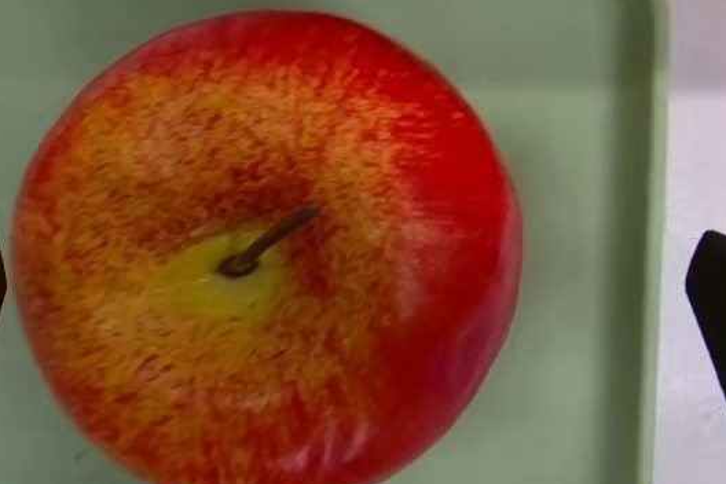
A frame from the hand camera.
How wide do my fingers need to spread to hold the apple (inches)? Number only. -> 2.8
